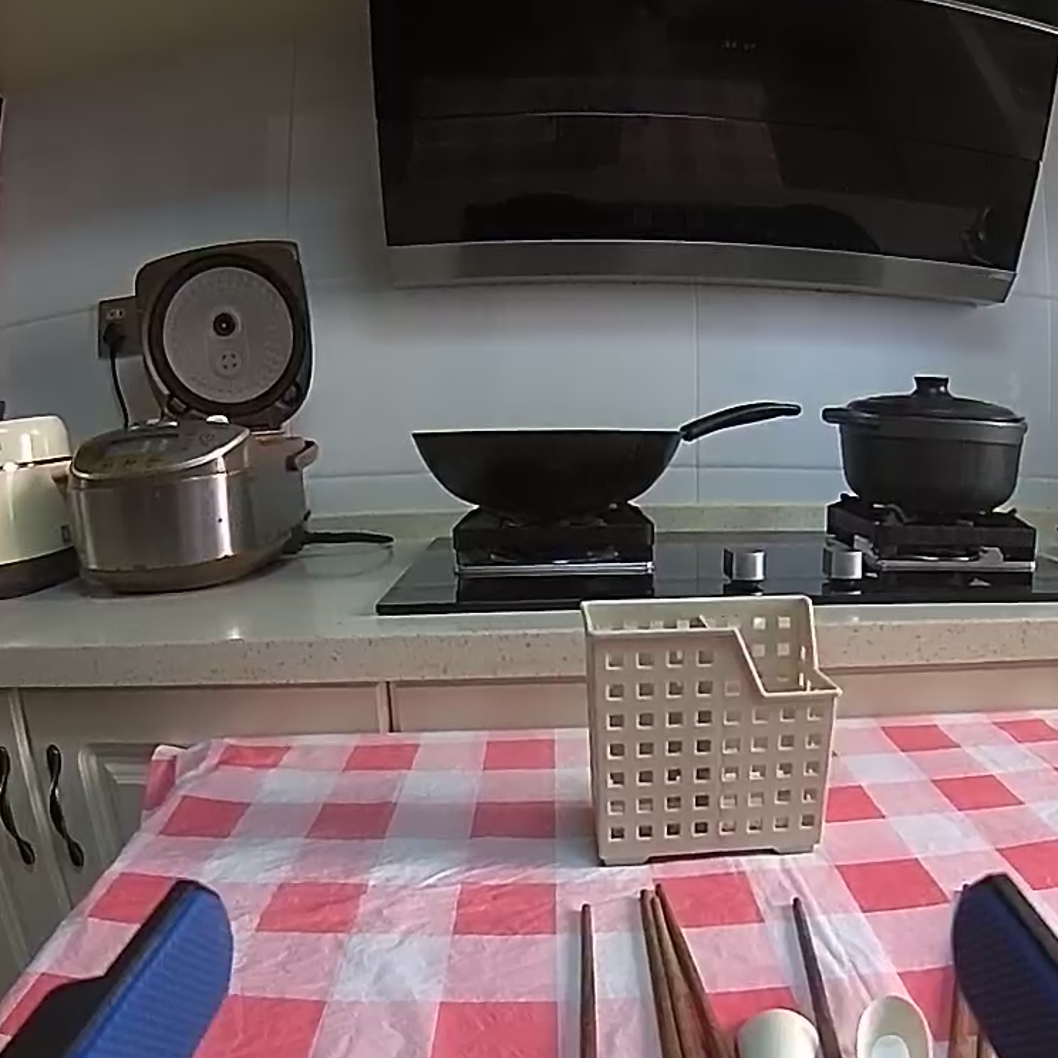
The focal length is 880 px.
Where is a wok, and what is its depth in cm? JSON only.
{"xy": [578, 467], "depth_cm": 91.4}
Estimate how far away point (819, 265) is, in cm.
114.6
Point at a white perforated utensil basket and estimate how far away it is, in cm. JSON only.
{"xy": [711, 698], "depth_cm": 50.7}
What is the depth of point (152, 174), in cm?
113.2
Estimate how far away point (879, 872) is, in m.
0.510
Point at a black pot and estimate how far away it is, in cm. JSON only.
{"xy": [940, 454], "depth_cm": 93.1}
